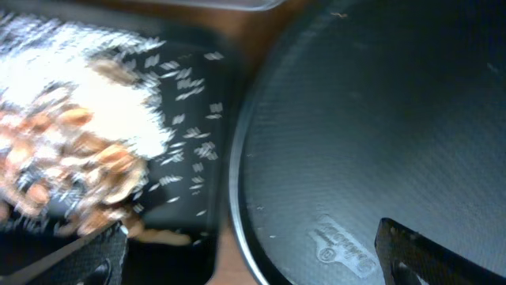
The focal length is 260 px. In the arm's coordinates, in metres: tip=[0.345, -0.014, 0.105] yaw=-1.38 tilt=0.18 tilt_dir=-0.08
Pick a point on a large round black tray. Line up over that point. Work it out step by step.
Large round black tray: pixel (379, 119)
Going straight down, the gripper lands at: (244, 147)
Gap right in the picture ≈ 0.109 m
Gap up in the picture ≈ 0.022 m
Picture right, in the arm's axes = (cos(yaw), sin(yaw)) = (cos(-1.38), sin(-1.38)) = (0.190, -0.982)
Picture up, in the arm's axes = (-sin(yaw), cos(yaw)) = (0.982, 0.190)
Move = gap right × picture right + gap up × picture up = 0.109 × (0.190, -0.982) + 0.022 × (0.982, 0.190) = (0.042, -0.103) m
New position = tip + move = (0.345, -0.014) + (0.042, -0.103) = (0.387, -0.117) m
Distance to move = √(0.042² + (-0.103)²) = 0.111 m
Lined up before moving (within 0.02 m)? 0.111 ≥ 0.02, so no
